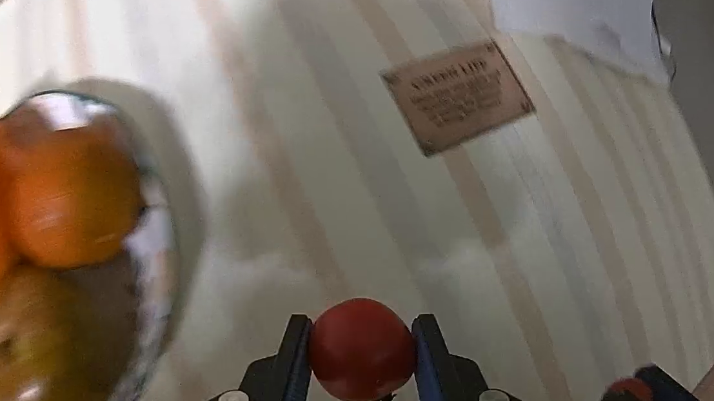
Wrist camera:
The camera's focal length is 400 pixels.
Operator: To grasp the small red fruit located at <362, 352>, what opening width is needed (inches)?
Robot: 1.1 in
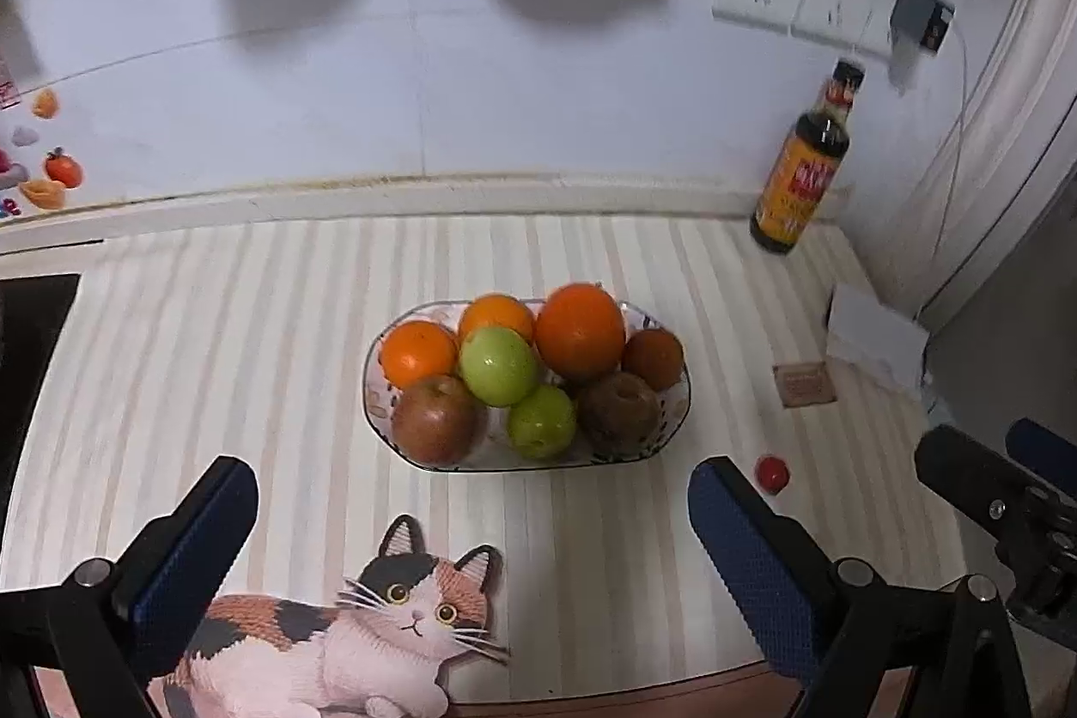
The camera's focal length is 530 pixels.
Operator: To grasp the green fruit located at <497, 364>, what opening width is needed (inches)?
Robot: 2.4 in
